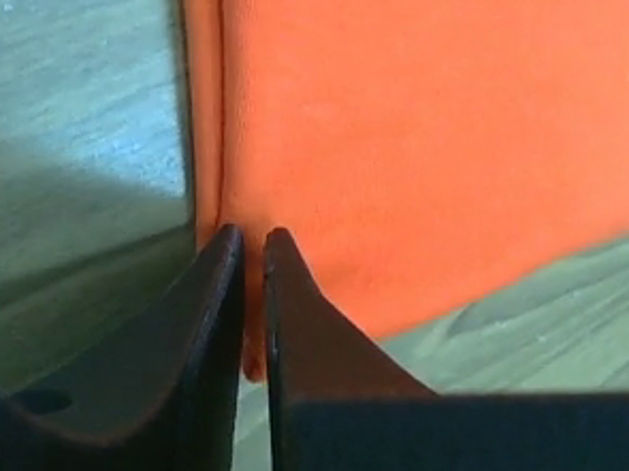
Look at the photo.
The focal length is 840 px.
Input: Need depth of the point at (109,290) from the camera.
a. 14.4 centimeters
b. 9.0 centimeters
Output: a.
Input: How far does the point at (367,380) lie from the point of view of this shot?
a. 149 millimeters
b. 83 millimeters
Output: b.
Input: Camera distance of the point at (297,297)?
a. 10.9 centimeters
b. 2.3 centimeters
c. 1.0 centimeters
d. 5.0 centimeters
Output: a.
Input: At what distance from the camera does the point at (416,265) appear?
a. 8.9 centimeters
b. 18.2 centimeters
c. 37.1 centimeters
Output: b.
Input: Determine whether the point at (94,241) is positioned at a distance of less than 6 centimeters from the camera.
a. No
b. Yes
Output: a.
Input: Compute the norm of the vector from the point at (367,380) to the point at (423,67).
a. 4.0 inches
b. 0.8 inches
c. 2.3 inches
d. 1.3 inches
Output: a.
